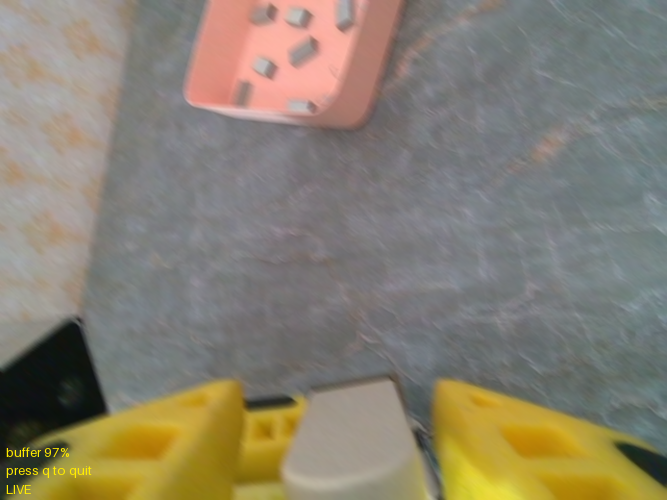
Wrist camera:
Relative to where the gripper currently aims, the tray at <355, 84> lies 1.0 cm to the right and 5.3 cm up.
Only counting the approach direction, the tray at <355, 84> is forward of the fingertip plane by 20.5 cm.
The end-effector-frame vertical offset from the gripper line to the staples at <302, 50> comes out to 7.2 cm up.
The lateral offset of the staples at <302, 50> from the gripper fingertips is 2.8 cm to the left.
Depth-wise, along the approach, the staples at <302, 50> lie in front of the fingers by 28.8 cm.
